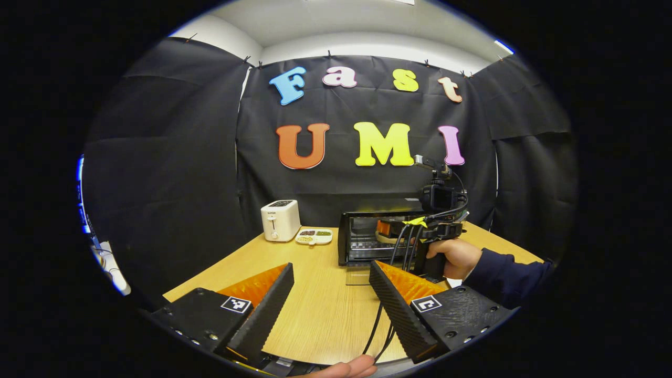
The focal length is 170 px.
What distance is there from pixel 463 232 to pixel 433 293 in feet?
2.302

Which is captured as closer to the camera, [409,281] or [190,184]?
[409,281]

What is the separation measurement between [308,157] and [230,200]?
0.517m

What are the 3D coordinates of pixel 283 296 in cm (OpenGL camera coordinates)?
(-4.0, -9.5, -10.6)

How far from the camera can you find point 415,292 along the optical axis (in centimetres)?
8.5

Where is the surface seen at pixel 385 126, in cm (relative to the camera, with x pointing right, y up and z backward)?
(29.6, 42.4, -84.7)

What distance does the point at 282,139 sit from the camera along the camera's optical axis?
2.848 ft

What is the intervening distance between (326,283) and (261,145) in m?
0.851

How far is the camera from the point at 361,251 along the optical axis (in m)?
0.440

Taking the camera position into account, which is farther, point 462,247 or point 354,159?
point 354,159

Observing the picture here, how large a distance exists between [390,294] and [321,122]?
937 mm

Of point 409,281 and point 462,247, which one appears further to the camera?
point 462,247

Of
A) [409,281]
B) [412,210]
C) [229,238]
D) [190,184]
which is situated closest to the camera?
[409,281]

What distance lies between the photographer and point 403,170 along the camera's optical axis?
843 millimetres

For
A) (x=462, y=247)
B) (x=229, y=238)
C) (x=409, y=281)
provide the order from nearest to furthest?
(x=409, y=281) < (x=462, y=247) < (x=229, y=238)

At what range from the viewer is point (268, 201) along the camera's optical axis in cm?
89.8

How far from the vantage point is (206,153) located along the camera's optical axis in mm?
657

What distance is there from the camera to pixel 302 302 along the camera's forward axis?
10.81 inches

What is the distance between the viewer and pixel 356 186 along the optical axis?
86.6 cm

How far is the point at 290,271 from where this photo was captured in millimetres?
131

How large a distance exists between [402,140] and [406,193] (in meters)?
0.332

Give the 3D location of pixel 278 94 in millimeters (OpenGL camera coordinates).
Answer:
(-345, 700, -850)

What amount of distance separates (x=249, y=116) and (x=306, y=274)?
0.999 metres
